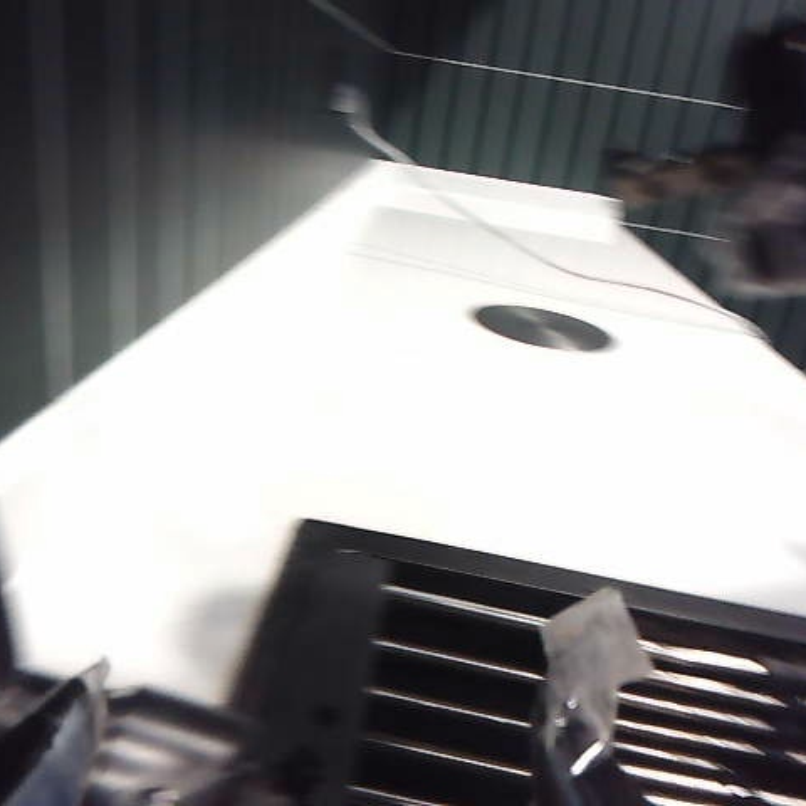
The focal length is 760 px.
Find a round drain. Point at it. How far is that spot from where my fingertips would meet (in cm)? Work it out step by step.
Where the fingertips would meet: at (307, 710), depth: about 9.5 cm
Round drain: at (544, 328), depth: about 89.1 cm
Forward = object depth - fingertip depth = 89.1 - 9.5 = 79.6 cm
Right of the fingertips: about 19.9 cm
Down from the fingertips: about -12.8 cm
Straight-line distance = sqrt(forward^2 + right^2 + down^2) = sqrt(79.6^2 + 19.9^2 + (-12.8)^2) = 83.0 cm
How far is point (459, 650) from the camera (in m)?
0.39
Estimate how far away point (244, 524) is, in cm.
40.9
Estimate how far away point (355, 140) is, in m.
1.35
